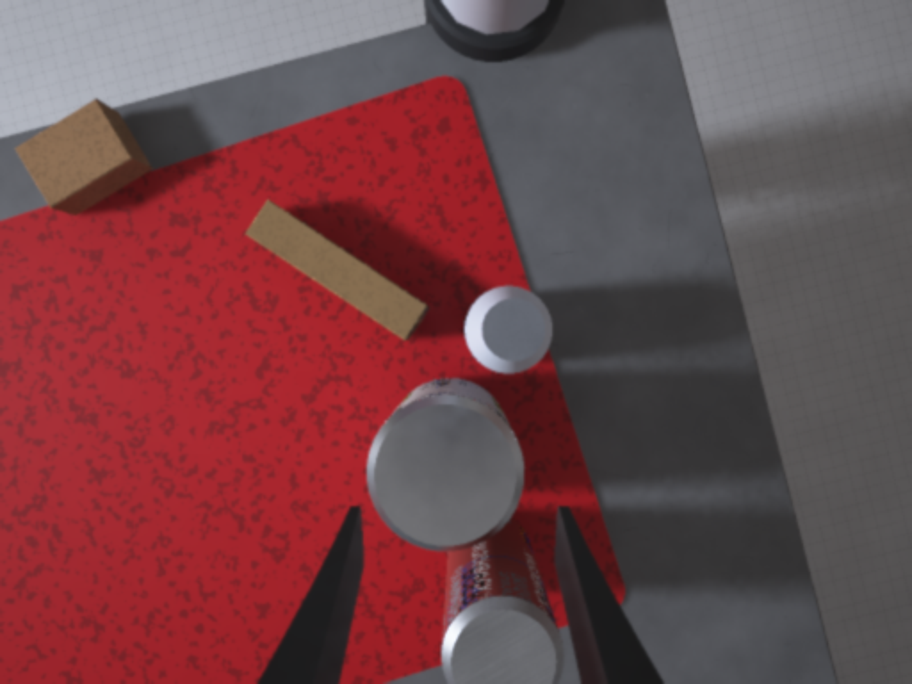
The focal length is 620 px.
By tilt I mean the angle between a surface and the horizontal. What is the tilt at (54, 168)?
0°
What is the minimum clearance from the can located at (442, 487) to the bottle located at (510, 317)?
1.5 centimetres
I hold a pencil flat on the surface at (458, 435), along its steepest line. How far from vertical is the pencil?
90°
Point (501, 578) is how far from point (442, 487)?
5.0 centimetres
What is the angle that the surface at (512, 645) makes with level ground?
0°
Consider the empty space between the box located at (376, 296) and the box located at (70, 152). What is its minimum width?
8.2 centimetres
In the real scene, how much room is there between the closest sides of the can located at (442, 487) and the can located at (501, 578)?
1.5 centimetres
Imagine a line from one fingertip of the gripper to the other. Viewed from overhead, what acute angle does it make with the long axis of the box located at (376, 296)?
34°
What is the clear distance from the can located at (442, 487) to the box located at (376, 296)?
2.9 centimetres
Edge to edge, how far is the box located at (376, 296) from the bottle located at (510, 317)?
2.4 centimetres
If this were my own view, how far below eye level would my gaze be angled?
89°
